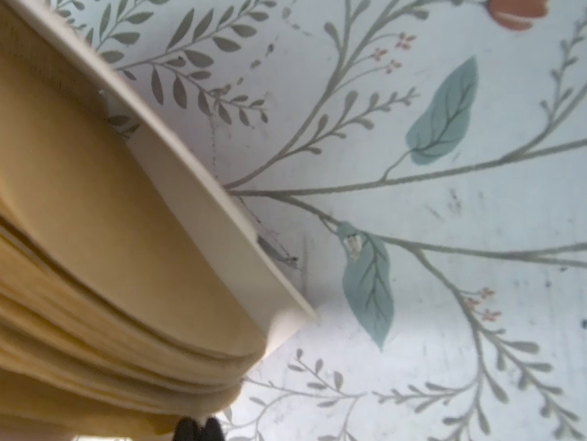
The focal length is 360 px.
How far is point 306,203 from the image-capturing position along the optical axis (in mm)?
128

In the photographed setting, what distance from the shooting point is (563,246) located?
12.9 cm

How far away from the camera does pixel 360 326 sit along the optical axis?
0.129 meters

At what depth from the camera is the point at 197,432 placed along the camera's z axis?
8.1 cm

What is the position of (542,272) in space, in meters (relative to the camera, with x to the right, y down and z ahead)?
(0.071, 0.015, 0.129)

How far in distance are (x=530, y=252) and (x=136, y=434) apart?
0.404 feet

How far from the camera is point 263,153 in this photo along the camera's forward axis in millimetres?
127

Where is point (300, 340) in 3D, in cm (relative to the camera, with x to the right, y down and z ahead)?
(0.1, 4.0, 12.9)

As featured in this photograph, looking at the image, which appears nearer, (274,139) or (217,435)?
(217,435)

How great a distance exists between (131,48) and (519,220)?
139 millimetres

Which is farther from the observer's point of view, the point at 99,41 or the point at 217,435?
the point at 99,41

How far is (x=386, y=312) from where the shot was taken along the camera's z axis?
0.129 m

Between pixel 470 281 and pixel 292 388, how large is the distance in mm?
66

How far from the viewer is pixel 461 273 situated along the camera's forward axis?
129mm

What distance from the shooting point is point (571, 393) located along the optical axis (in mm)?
130

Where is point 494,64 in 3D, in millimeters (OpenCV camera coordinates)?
(57, -43, 127)

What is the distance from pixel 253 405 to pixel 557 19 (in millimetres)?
145

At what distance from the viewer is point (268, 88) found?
12.6cm

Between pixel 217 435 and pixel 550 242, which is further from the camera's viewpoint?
pixel 550 242

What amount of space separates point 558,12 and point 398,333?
0.098m

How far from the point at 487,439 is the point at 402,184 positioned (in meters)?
0.080
